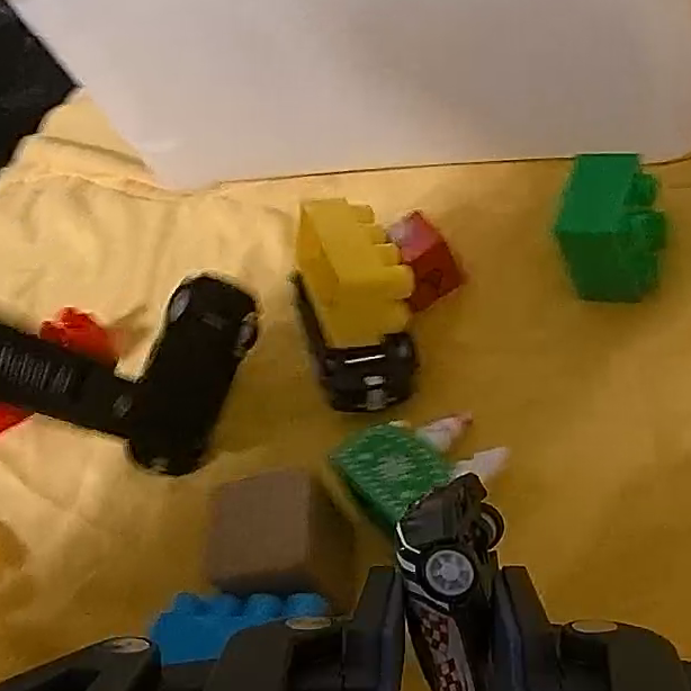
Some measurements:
Query: Suppose a haze effect is added that grows stronger toward the bottom of the picture; which of the small red block seen at (421, 243) or the black car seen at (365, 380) looks hazier? Answer in JSON.
Result: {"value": "the black car"}
Query: Would pushing the small red block seen at (421, 243) to the right, as seen from the camera, move it toward the brown cube seen at (277, 532)? Answer in JSON.
Result: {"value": "no"}
Query: Two claims: the brown cube seen at (277, 532) is to the left of the small red block seen at (421, 243), or the brown cube seen at (277, 532) is to the right of the small red block seen at (421, 243), from the camera's view. Which direction appears in the true claim: left or right? Answer in JSON.
Result: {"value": "left"}
Query: In a top-to-bottom list of what's in the photo, would the black car be placed ahead of the brown cube seen at (277, 532)? Answer in JSON.
Result: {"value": "yes"}
